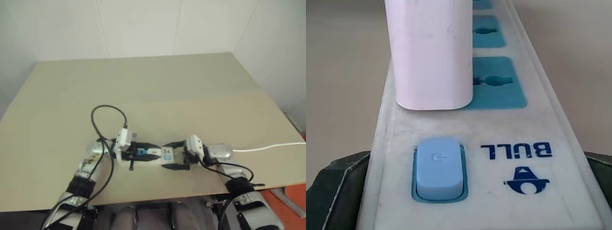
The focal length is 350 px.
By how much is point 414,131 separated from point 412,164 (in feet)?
0.04

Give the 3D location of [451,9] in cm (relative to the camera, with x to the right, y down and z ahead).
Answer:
(-0.2, -2.7, 8.8)

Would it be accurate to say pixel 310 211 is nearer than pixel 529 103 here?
Yes

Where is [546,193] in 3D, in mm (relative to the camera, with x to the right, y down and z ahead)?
(19, 17, 76)

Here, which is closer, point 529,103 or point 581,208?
point 581,208

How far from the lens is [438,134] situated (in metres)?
0.09

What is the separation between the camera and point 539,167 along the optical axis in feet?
0.27

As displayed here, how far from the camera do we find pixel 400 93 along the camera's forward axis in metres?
0.10

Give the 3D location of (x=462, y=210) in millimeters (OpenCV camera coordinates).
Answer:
(1, 20, 73)

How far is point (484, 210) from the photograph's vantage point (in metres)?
0.07

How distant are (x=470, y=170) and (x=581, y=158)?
0.03 meters

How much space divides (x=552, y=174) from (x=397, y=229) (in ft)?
0.12

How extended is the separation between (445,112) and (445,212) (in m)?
0.04

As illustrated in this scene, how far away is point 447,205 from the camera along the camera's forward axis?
0.242 ft

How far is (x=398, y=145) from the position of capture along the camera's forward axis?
3.54 inches

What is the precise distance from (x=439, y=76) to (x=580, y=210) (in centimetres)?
4.9

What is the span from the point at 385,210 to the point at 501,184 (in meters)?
0.03

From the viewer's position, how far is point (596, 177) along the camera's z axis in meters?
0.08

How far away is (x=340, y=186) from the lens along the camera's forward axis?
72 mm

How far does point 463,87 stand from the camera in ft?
0.33
